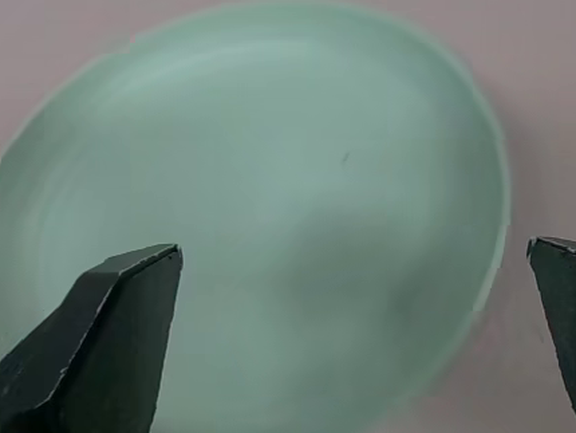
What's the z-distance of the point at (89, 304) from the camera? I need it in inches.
2.9 inches
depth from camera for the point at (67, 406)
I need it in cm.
6.2 centimeters
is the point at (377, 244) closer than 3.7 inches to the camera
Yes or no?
no
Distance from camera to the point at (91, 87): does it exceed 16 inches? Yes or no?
no
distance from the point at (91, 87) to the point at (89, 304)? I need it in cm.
19.1 centimeters
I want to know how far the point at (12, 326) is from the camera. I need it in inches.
7.9 inches
